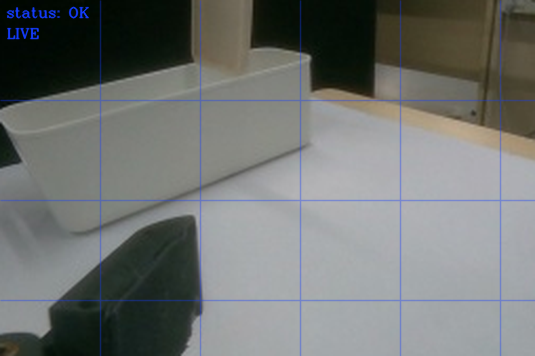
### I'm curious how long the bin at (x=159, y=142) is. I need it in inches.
About 10.1 inches.

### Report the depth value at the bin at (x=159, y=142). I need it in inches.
About 15.3 inches.

